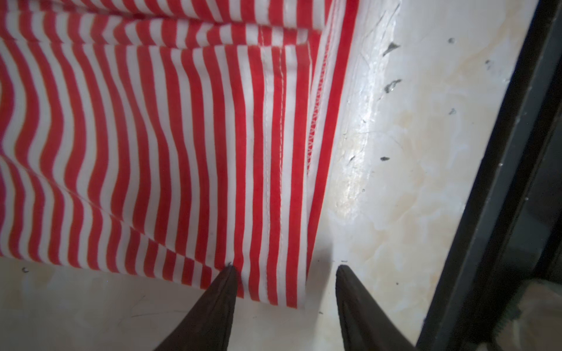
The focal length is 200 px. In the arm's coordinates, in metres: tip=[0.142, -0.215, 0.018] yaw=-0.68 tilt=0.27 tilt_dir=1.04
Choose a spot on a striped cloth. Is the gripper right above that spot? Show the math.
Striped cloth: at (170, 105)
Where the gripper would land: (280, 283)
Error right in the image ≈ -0.046 m
Error up in the image ≈ 0.077 m
Image right, in the arm's axes = (cos(yaw), sin(yaw)) = (cos(-0.68), sin(-0.68)) = (0.778, -0.629)
Image up, in the arm's axes = (-sin(yaw), cos(yaw)) = (0.629, 0.778)
Move = error right × image right + error up × image up = -0.046 × (0.778, -0.629) + 0.077 × (0.629, 0.778) = (0.013, 0.089) m
Target = tip + move = (0.142, -0.215) + (0.013, 0.089) = (0.155, -0.126) m
Length of the move = √(0.013² + 0.089²) = 0.090 m
Lined up (within 0.02 m)? 0.090 ≥ 0.02, so no
